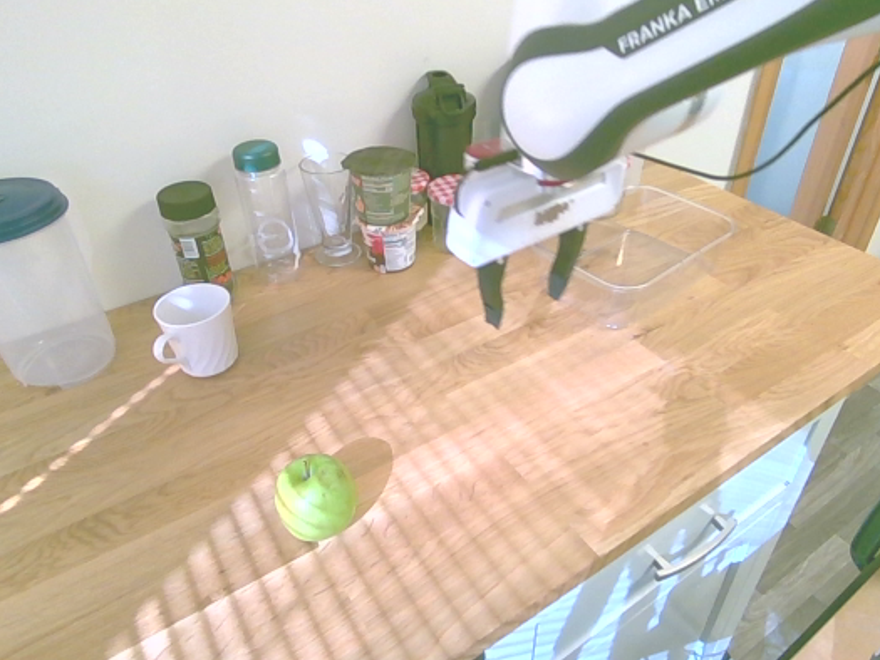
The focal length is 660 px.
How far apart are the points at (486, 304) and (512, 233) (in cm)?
9.2
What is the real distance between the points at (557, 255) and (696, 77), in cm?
34.5
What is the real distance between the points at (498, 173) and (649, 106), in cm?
20.5
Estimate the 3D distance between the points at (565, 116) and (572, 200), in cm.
22.8
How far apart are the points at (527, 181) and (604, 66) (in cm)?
19.7
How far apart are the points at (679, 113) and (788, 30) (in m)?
0.133
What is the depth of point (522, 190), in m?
0.573
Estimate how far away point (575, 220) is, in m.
0.643
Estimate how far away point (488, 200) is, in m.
0.555
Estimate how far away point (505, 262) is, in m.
0.623
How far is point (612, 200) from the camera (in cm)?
66.2
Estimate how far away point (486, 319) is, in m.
0.679
